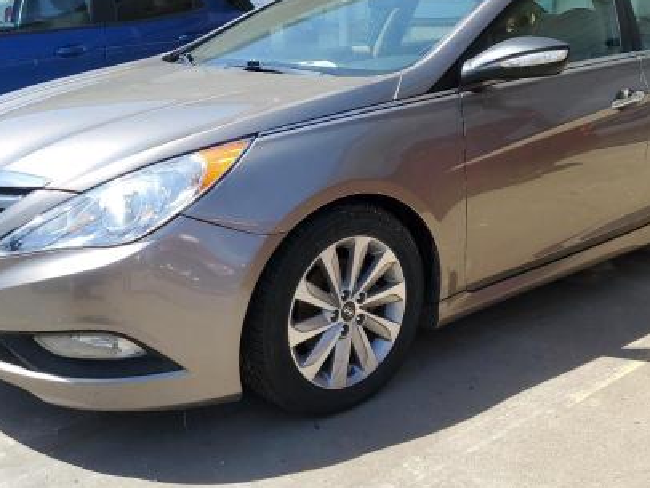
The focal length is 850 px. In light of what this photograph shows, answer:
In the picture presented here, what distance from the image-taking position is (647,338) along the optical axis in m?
3.45

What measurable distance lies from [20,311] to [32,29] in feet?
13.4

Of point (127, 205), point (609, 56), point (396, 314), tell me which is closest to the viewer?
point (127, 205)

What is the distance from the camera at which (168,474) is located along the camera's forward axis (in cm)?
256

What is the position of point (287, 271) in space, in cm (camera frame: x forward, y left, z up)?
(254, 11, -8)

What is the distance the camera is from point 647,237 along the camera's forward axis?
3870mm

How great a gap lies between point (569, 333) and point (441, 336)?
53 cm

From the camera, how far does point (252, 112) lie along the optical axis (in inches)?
105

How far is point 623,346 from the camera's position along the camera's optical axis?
3.37 metres

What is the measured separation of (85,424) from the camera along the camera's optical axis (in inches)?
111

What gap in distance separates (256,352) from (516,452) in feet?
2.80

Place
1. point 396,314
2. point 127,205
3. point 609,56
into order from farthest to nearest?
point 609,56
point 396,314
point 127,205

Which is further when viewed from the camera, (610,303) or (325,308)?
(610,303)

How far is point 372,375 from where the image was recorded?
289cm

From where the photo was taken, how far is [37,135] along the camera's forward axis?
110 inches

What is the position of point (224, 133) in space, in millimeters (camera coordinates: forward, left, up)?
(2543, 299, 330)

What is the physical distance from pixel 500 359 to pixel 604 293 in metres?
0.94

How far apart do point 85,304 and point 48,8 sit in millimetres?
4324

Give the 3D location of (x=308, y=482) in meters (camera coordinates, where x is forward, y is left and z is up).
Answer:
(2.50, 0.05, -0.69)

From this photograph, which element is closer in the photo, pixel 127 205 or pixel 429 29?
pixel 127 205

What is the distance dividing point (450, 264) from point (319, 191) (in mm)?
670

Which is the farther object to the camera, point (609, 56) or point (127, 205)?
point (609, 56)

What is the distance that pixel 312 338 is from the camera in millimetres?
2717
